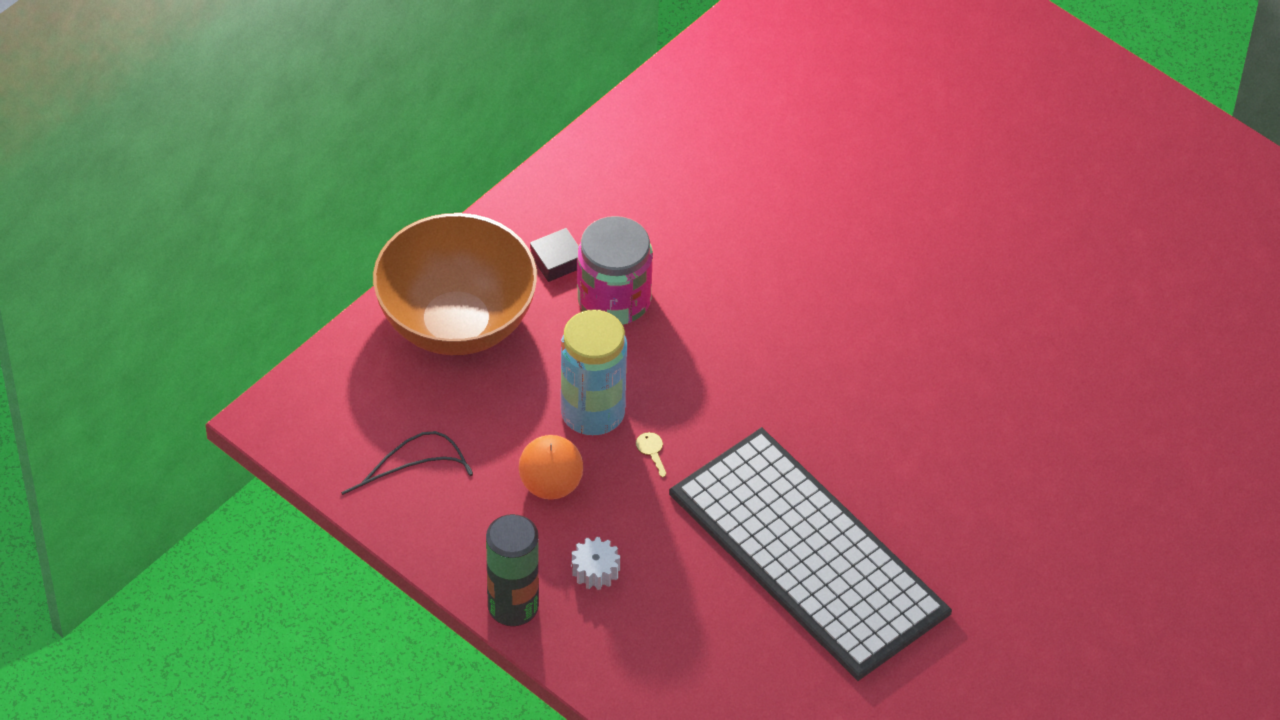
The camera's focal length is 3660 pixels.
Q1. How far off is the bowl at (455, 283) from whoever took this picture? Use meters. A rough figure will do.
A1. 4.0 m

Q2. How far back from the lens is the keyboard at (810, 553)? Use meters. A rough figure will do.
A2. 3.8 m

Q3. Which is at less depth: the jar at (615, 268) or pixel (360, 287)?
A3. the jar at (615, 268)

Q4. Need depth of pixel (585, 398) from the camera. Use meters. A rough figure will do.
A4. 3.9 m

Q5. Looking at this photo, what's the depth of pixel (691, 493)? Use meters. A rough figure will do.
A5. 3.9 m

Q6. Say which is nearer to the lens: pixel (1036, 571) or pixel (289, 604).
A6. pixel (1036, 571)

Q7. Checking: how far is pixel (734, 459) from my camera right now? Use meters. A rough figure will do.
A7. 3.9 m

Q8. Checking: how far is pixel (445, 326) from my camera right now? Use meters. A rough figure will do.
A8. 4.0 m

